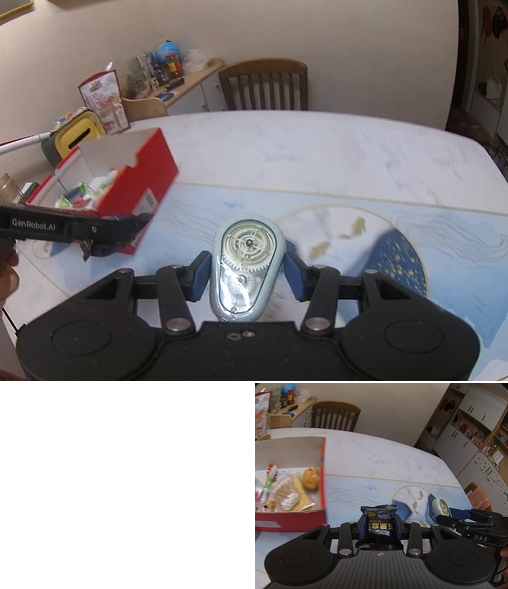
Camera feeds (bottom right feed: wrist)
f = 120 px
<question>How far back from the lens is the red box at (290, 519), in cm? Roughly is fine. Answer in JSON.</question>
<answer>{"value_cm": 15}</answer>
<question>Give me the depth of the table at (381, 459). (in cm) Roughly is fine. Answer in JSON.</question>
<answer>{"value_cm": 47}</answer>
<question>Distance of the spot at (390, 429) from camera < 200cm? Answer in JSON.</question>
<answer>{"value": true}</answer>
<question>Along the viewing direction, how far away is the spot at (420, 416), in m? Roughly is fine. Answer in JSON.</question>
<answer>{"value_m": 1.14}</answer>
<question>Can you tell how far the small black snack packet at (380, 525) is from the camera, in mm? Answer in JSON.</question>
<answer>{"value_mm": 135}</answer>
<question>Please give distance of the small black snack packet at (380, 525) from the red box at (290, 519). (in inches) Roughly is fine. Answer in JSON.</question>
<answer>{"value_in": 6}</answer>
